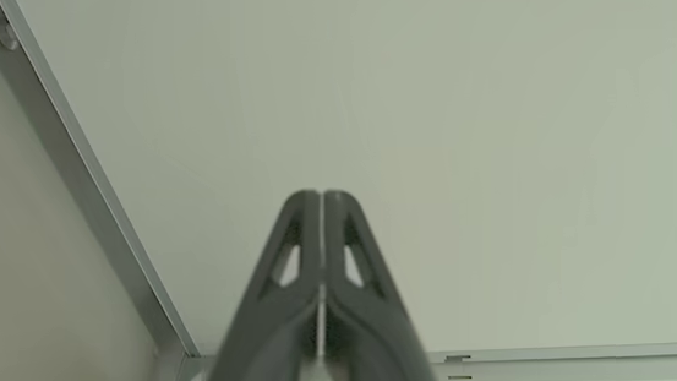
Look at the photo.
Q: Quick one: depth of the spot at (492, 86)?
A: 65.3 centimeters
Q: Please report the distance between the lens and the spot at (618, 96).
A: 64.0 centimeters
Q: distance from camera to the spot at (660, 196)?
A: 70.0 centimeters
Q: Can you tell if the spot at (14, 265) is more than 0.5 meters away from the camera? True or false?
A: True
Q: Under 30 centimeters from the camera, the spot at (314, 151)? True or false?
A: False
